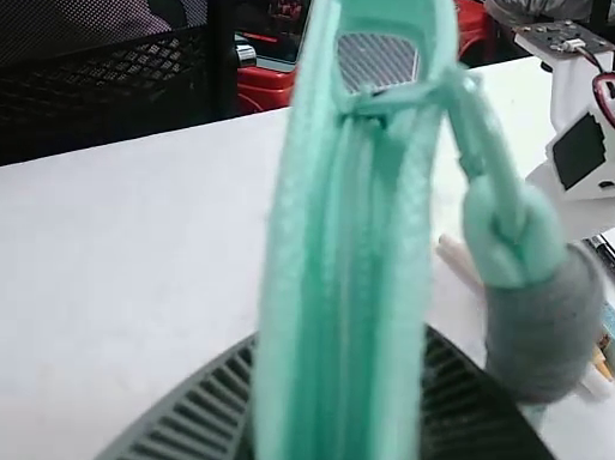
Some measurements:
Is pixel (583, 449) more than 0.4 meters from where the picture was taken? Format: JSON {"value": false}
